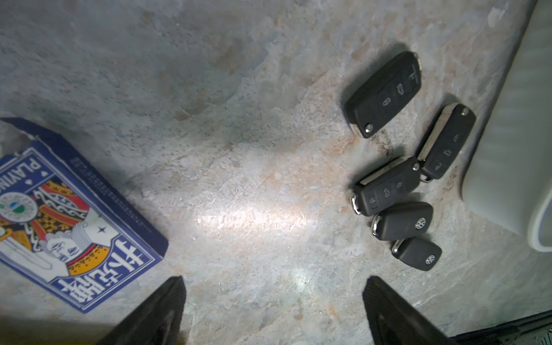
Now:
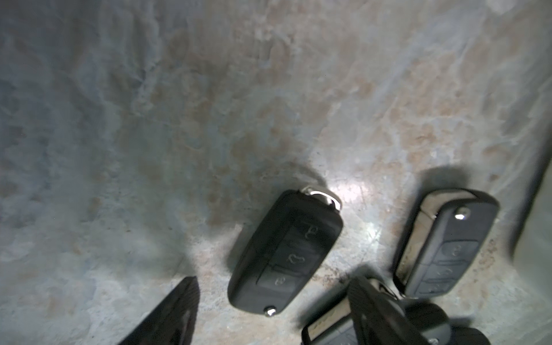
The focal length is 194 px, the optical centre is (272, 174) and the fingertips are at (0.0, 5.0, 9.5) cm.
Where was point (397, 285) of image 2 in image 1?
[419, 163]
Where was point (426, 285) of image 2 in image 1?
[436, 161]
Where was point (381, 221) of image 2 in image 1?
[420, 115]
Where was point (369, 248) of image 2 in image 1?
[409, 134]
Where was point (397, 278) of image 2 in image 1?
[419, 160]
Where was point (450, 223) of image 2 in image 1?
[458, 117]
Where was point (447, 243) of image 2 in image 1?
[454, 129]
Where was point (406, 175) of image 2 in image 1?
[439, 90]
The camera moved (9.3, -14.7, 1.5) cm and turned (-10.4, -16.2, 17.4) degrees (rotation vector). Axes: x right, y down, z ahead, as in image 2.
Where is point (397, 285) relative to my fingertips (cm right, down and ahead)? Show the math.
Match in image 1: (419, 163)
Lens distortion: small
Corrected for the turn = (419, 163) rotated by (10.4, 16.2, -17.4) degrees = (524, 44)
Parallax in y = 44 − 285 = -241 px
Pixels from centre = 44 − 174 = -130 px
Depth = (focal length × move down − pixels from centre × move ahead) / parallax = (194 × (-14.7) − (-130) × 1.5) / (-241) = (-2851.8 − (-195)) / (-241) = -2656.8 / (-241) = 11.0 cm
Right of the camera ≈ 7.1 cm
Down from the camera ≈ 5.9 cm
Offset = (right, down, depth) − fingertips = (7.1, 5.9, 11.0) − (0.0, 5.0, 9.5) = (7.1, 0.9, 1.5) cm
Is that point where the fingertips would close? no
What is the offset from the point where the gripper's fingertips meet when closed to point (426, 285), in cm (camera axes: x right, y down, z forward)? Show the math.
Match in image 1: (436, 161)
Lens distortion: small
Corrected for the turn = (436, 161) rotated by (10.4, 16.2, -17.4) degrees = (556, 30)
Parallax in y = 30 − 285 = -255 px
Pixels from centre = 30 − 174 = -144 px
Depth = (focal length × move down − pixels from centre × move ahead) / parallax = (194 × (-14.7) − (-144) × 1.5) / (-255) = (-2851.8 − (-216)) / (-255) = -2635.8 / (-255) = 10.3 cm
Right of the camera ≈ 8.2 cm
Down from the camera ≈ 5.5 cm
Offset = (right, down, depth) − fingertips = (8.2, 5.5, 10.3) − (0.0, 5.0, 9.5) = (8.2, 0.5, 0.8) cm
Is that point where the fingertips would close? no
